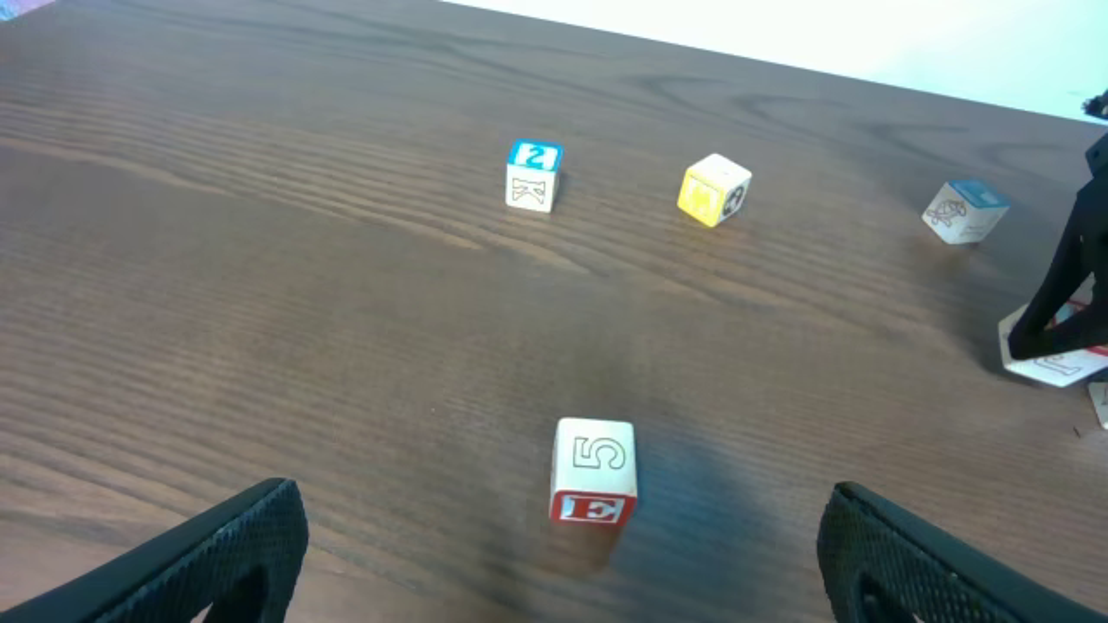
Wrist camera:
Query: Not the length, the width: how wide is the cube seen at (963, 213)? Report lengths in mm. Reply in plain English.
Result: 41 mm or so.
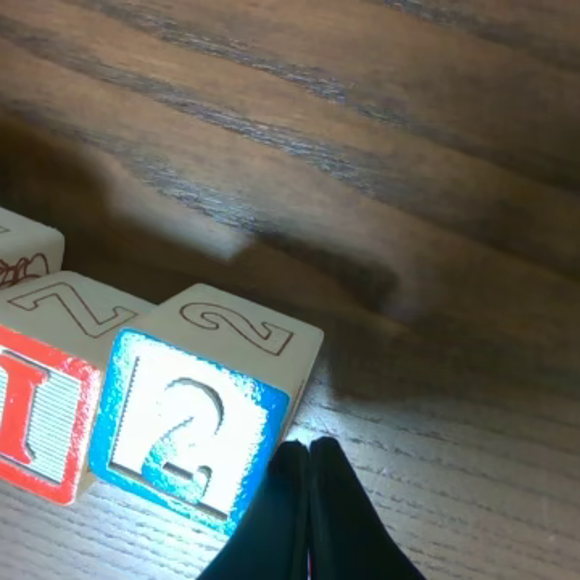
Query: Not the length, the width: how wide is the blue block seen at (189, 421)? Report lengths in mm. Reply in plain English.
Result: 29 mm or so.
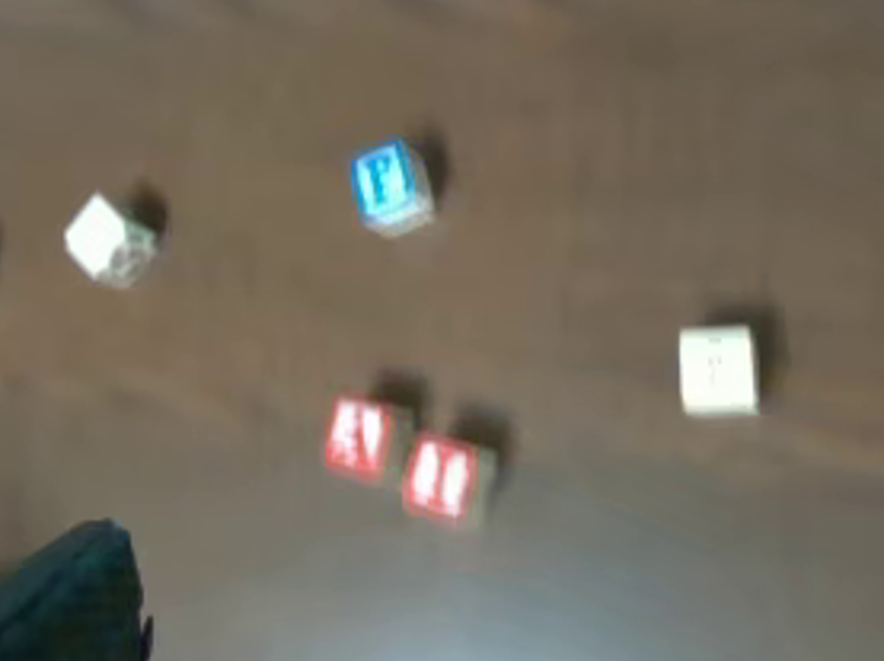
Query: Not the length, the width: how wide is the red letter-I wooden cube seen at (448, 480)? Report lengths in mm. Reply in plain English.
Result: 39 mm or so.
